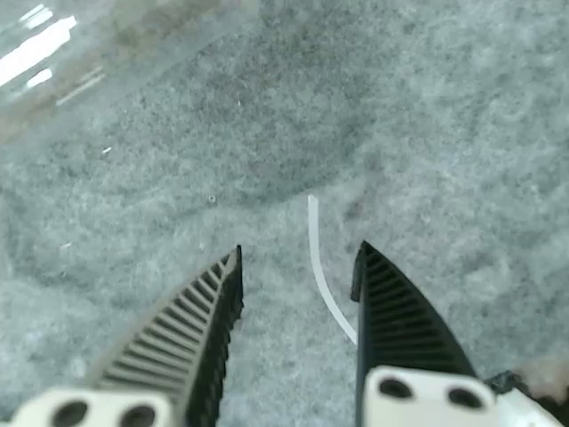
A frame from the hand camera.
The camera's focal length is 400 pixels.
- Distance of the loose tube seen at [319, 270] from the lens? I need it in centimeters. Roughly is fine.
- 16 centimeters.
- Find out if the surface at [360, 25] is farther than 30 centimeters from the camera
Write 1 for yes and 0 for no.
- 0
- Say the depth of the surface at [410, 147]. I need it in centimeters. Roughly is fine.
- 15 centimeters.
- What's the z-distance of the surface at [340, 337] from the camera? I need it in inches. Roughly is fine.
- 6 inches.
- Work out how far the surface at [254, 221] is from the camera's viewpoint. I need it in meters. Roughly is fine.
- 0.15 meters.
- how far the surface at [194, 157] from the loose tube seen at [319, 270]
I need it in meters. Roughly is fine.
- 0.06 meters.
